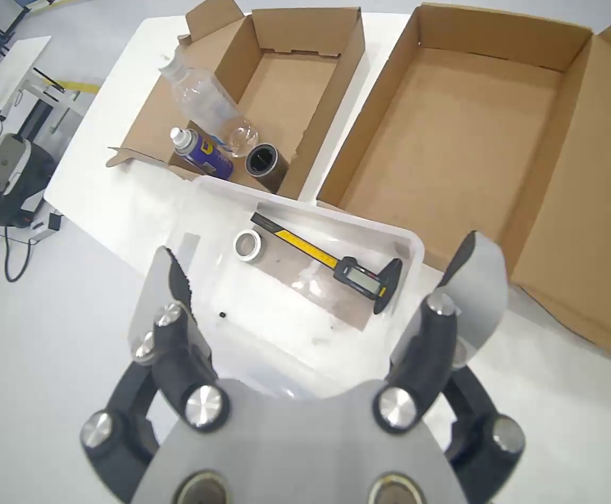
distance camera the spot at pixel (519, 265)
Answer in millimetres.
roughly 226 millimetres
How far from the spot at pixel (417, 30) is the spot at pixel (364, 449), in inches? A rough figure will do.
roughly 19 inches
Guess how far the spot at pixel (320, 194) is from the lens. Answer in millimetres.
roughly 310 millimetres
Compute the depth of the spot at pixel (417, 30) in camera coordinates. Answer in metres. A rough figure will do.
roughly 0.34 metres
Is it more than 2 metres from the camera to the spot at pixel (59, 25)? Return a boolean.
true
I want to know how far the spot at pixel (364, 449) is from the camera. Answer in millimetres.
roughly 53 millimetres
